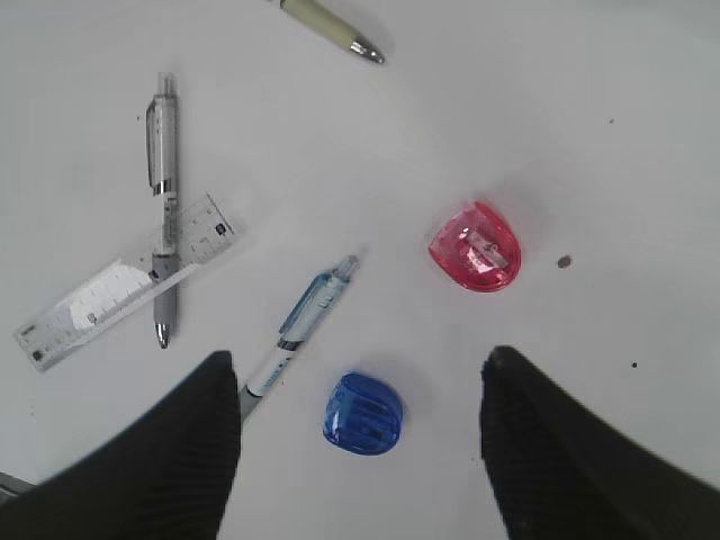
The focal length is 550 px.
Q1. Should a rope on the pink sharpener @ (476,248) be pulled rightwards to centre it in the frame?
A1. no

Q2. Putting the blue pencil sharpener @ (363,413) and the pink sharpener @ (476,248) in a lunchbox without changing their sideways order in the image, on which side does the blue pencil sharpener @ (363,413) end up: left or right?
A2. left

